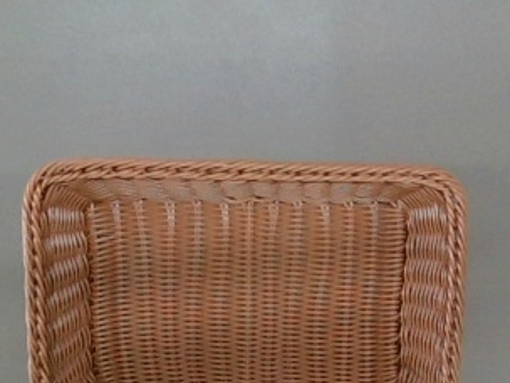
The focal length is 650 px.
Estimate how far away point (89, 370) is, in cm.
56.4
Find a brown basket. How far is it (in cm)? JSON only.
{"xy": [225, 308], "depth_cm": 56.7}
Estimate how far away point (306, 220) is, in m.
0.559
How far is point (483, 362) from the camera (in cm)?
59.3
